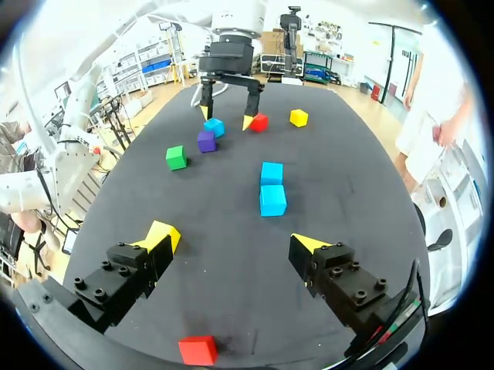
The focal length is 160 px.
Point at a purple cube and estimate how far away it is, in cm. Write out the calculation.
Location: (206, 142)
Edge pixels: (206, 131), (206, 151)
Span in the image = 151 - 131 = 20 px
Physical span ≈ 3.9 cm
Depth = focal length × physical span / span in the image = 160 × 3.9 / 20 = 31.2 cm
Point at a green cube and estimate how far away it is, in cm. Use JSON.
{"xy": [175, 154], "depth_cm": 26.5}
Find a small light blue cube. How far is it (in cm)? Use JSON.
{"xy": [213, 125], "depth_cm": 32.0}
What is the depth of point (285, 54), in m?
1.901
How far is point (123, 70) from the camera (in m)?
3.125
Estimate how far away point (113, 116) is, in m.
1.122
